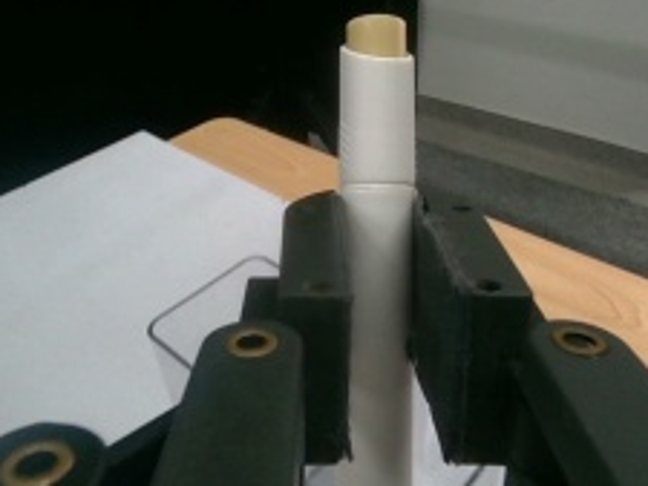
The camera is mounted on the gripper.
What's the distance from my viewpoint to the spot at (x=324, y=96)? Tell me briefly. Approximately 1.53m.
Does the spot at (x=102, y=116) lie beyond 0.6m of the camera? yep
does the spot at (x=439, y=176) exceed 0.8m in distance from the camera yep
From the viewpoint of this shot, is the spot at (x=629, y=7) under 0.7m away? nope
For this photo, is the spot at (x=156, y=173) or the spot at (x=537, y=104) closer to the camera? Tell me briefly. Closer: the spot at (x=156, y=173)
In this picture, how far from the camera is the spot at (x=614, y=171)? Tell me briefly. I'd estimate 1.63m.
How far is the spot at (x=324, y=96) away from the spot at (x=439, y=176)? Tell me briefly. Somewhere around 0.39m.
